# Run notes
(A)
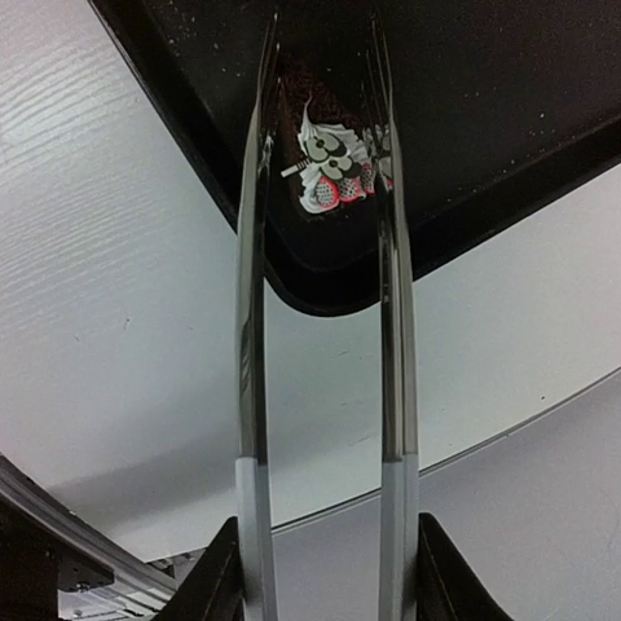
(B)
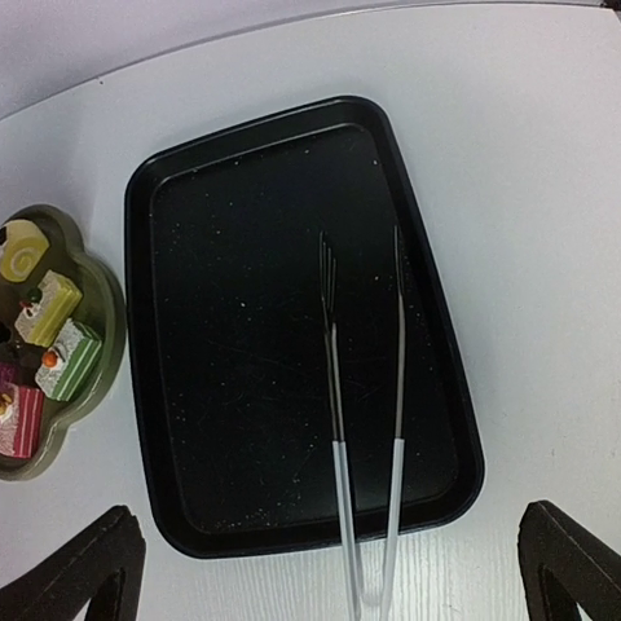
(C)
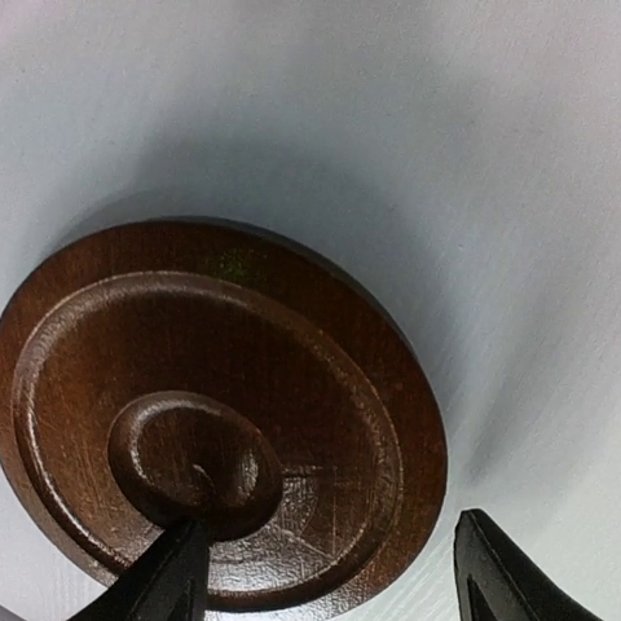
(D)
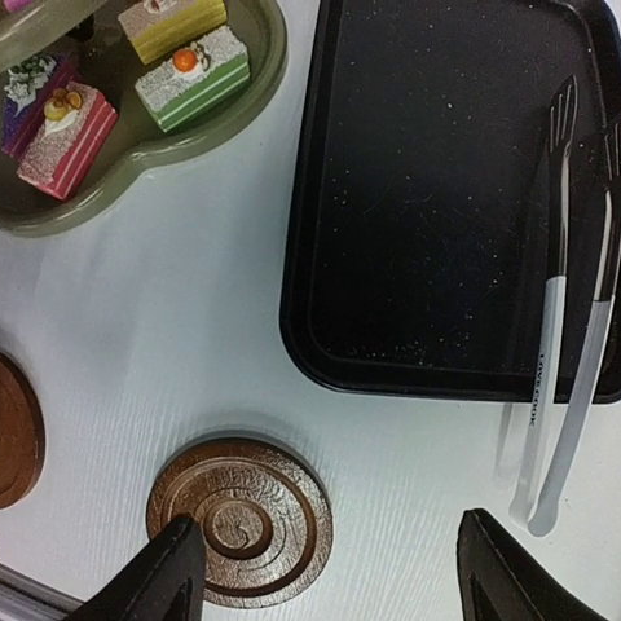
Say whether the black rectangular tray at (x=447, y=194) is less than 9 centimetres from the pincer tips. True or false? false
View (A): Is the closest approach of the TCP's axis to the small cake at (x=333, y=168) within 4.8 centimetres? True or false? false
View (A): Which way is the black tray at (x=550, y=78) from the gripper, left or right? right
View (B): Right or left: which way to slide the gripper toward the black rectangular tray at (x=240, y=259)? left
